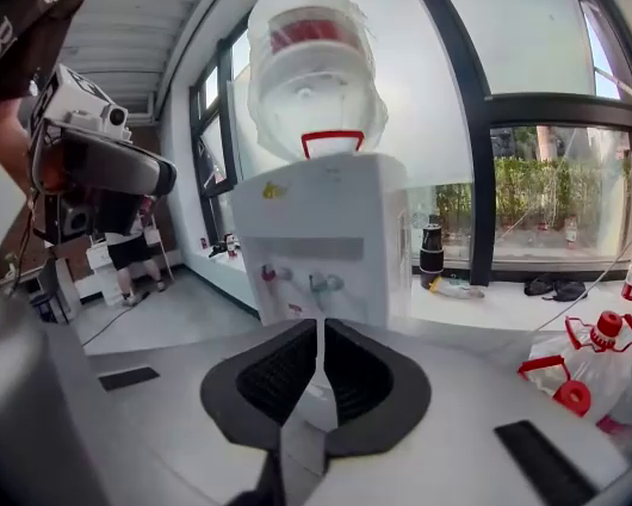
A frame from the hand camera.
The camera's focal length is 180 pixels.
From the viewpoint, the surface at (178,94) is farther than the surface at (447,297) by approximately 897 mm.
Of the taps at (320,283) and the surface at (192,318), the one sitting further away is the surface at (192,318).
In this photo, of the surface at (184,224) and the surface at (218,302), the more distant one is the surface at (184,224).
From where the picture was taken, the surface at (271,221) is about 277 mm away.
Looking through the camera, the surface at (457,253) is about 676 mm away.
